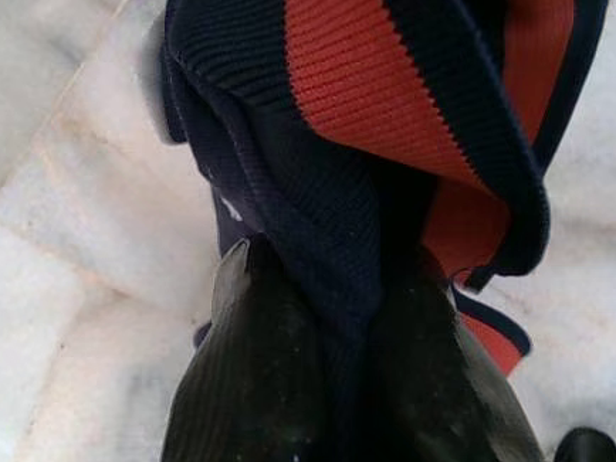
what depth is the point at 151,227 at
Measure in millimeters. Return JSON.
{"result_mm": 669}
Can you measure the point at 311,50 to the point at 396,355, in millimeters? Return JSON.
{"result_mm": 34}
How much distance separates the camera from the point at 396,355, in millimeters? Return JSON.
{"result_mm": 61}
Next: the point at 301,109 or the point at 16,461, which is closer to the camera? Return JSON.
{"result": "point at 301,109"}
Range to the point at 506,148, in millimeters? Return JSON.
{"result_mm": 65}
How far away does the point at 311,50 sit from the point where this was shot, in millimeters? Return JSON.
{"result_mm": 63}
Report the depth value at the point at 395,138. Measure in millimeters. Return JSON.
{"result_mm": 65}
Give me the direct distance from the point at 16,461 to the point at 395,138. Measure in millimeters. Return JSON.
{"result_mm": 705}
